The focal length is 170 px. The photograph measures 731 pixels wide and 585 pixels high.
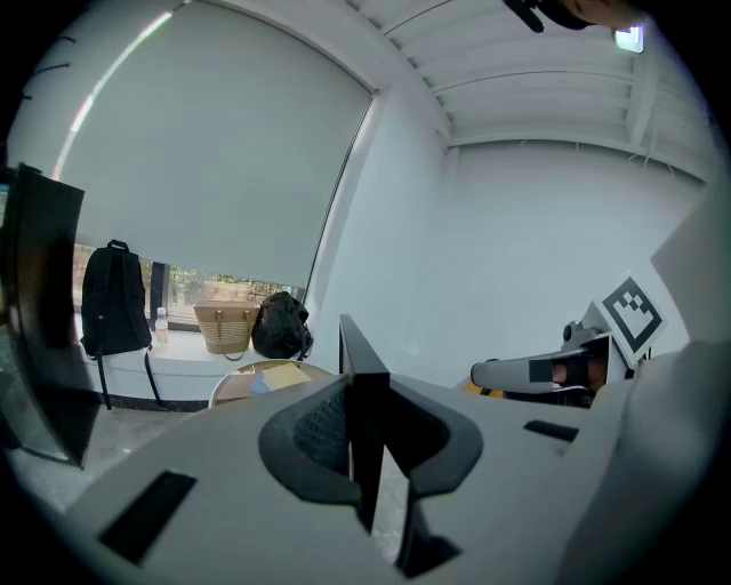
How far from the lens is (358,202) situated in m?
1.103

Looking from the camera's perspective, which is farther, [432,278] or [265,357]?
[432,278]

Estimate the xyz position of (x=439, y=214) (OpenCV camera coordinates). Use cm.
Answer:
(85.3, -85.8, 180.0)

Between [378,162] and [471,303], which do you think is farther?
[471,303]

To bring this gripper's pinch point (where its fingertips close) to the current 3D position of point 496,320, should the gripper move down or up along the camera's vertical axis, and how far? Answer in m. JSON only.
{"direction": "down", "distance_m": 0.228}

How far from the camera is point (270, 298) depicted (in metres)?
0.973

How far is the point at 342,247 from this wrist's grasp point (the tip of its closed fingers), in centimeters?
106.1

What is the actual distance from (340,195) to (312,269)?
583 millimetres

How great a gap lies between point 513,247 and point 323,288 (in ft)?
5.533

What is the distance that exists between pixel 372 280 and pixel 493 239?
1245mm

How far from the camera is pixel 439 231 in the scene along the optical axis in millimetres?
1780

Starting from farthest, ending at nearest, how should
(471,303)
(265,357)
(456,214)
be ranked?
(456,214)
(471,303)
(265,357)

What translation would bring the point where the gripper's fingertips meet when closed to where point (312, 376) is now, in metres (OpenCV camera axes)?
(-0.285, 0.412, 0.729)

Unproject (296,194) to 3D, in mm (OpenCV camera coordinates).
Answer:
(-454, -629, 1025)

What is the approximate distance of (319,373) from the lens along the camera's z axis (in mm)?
888

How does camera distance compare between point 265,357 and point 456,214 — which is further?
point 456,214

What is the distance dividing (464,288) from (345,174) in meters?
1.470

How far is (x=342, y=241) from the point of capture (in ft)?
3.595

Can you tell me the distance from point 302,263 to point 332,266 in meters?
0.259

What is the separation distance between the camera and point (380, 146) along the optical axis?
1102 mm

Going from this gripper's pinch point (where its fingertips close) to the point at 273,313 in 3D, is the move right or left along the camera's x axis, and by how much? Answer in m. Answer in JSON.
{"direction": "left", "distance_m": 0.503}

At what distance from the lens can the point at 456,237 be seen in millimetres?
1654

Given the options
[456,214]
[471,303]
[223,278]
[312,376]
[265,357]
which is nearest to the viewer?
[312,376]

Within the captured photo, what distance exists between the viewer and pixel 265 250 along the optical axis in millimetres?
991

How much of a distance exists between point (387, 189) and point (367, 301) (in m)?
0.917

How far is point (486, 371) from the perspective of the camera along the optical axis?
133 mm

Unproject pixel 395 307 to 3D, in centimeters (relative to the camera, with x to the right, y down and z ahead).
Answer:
(30.8, 18.8, 168.7)
